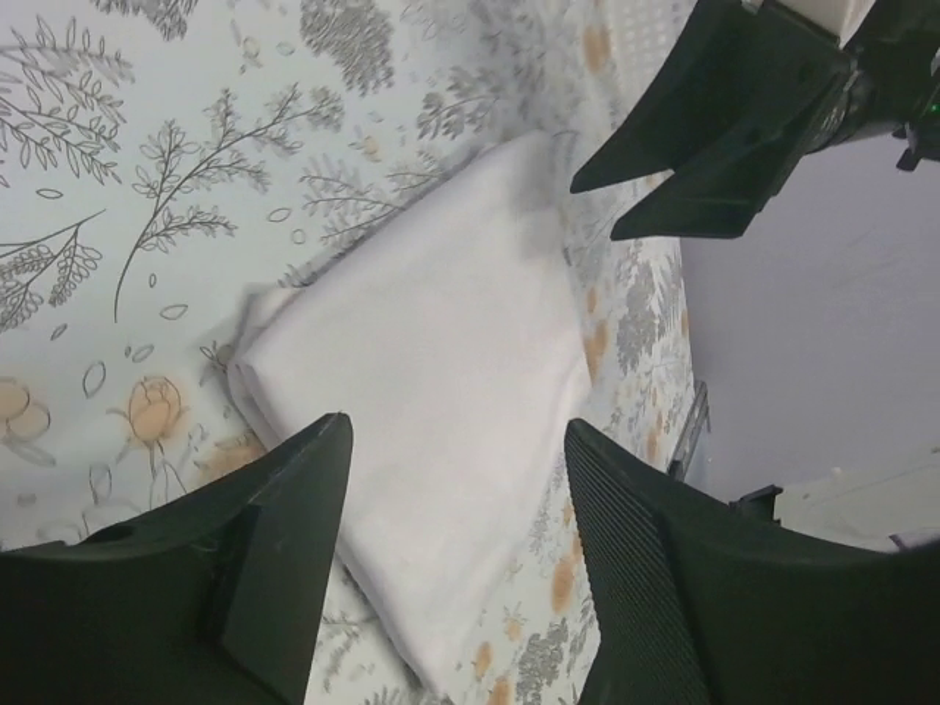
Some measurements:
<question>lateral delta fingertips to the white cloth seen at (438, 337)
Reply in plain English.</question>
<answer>Maybe 0.8cm to the left.</answer>
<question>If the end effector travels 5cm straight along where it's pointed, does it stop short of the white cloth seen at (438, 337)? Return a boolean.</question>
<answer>True</answer>
